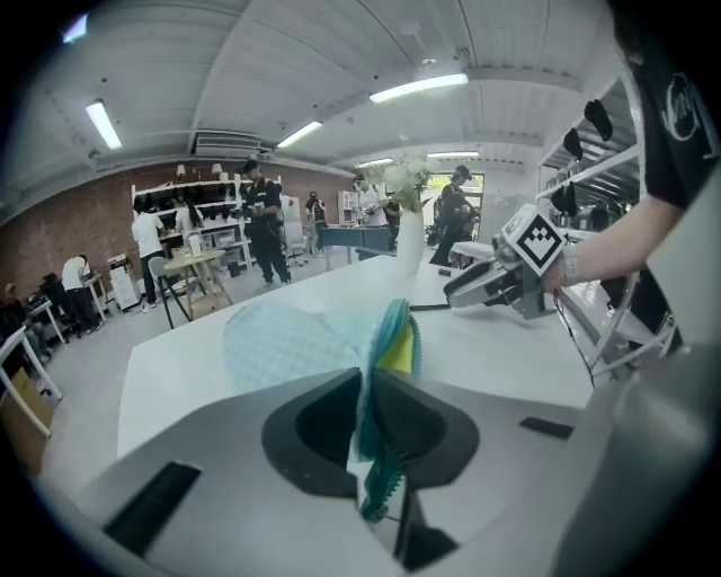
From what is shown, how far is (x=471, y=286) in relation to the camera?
0.23 meters

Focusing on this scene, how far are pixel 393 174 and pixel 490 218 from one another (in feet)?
17.92

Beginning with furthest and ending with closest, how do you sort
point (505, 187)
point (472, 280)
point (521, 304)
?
point (505, 187) > point (472, 280) > point (521, 304)

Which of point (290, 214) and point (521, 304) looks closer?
point (521, 304)

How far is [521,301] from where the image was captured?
8.44 inches

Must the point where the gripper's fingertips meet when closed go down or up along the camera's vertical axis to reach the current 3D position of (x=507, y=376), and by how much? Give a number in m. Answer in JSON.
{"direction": "down", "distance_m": 0.054}

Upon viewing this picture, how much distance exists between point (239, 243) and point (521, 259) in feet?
13.20

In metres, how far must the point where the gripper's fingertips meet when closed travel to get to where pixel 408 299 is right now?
0.26

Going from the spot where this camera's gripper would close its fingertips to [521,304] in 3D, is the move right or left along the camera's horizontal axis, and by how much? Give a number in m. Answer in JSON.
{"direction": "right", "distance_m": 0.244}

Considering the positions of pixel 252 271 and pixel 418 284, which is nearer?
pixel 418 284

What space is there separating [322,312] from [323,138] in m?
4.65

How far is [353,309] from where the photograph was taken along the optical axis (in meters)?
0.32

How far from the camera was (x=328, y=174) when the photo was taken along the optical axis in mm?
4796

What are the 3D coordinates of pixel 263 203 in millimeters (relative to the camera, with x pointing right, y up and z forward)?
(-1208, 1009, 1734)

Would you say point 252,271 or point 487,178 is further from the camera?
point 487,178

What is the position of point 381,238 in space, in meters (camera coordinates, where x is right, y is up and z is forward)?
(0.230, 0.676, 2.258)

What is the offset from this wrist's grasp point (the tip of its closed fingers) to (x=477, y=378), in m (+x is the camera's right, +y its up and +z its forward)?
(0.122, -0.051, 0.052)

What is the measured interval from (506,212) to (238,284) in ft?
21.56

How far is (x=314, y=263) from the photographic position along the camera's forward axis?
12.097 ft

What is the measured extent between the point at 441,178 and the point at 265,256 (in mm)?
5326

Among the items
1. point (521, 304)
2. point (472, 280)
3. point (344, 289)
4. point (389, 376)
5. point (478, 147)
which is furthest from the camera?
point (478, 147)

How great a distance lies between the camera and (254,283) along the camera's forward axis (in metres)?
2.63

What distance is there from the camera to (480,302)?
231 millimetres

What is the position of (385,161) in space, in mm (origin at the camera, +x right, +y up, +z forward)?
(602, 3558, 4133)

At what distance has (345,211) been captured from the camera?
5313mm

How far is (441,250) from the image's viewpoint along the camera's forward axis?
865 millimetres

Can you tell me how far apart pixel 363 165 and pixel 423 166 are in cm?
535.3
